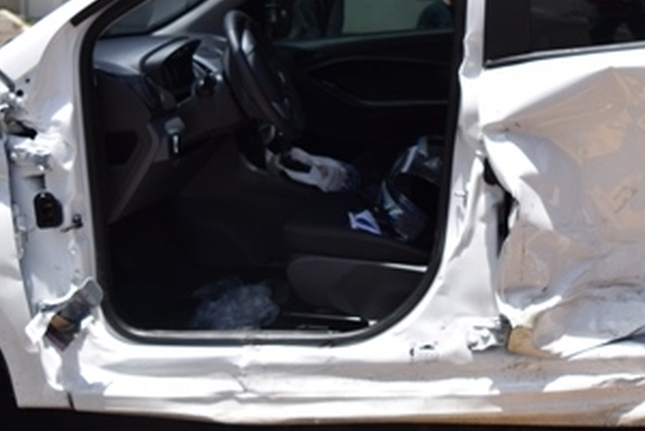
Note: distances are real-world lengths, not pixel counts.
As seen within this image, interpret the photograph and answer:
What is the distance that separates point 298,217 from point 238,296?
0.36 m

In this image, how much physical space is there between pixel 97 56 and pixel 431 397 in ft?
5.28

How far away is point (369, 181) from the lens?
419cm

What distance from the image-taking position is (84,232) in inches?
136

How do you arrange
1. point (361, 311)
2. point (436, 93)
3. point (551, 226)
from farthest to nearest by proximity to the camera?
1. point (436, 93)
2. point (361, 311)
3. point (551, 226)

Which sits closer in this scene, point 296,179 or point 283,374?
point 283,374

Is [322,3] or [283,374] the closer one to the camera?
[283,374]

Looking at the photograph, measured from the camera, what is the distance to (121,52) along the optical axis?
3.92 meters

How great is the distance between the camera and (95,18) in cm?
346

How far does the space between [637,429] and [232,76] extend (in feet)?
5.87

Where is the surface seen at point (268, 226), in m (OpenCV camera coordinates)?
(-0.19, 0.04, 4.15)

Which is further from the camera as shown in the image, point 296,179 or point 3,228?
point 296,179

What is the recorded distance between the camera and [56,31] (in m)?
3.44

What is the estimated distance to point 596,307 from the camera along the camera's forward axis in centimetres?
312

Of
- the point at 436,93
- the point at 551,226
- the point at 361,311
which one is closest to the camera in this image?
the point at 551,226

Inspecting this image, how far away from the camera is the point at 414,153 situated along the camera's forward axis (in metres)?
3.82

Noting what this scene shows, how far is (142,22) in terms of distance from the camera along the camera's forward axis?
13.7 feet

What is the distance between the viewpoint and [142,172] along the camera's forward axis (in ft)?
12.3

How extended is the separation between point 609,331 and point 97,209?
1.53 meters

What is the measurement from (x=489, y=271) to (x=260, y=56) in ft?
4.04

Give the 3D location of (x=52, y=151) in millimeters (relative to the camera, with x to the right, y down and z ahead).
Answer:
(-786, -191, 3428)

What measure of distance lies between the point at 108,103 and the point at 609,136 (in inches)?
63.4

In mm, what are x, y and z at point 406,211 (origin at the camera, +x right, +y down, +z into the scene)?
(266, -14, 3649)
